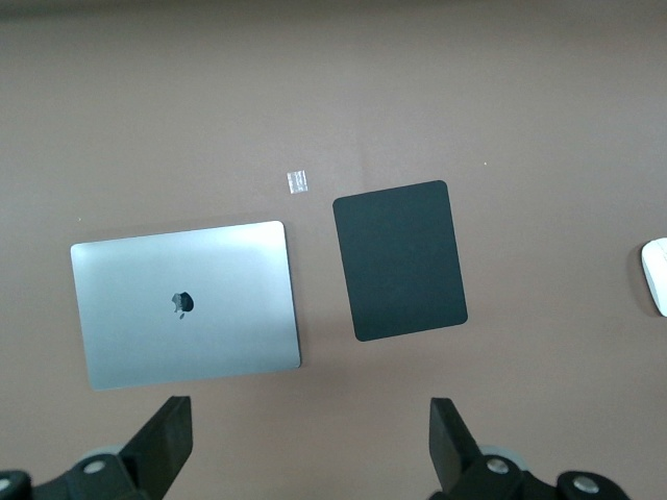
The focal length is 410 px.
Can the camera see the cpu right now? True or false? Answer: False.
Is the spot at pixel (x=168, y=484) at less than 6 centimeters from the camera? True or false? Answer: False.
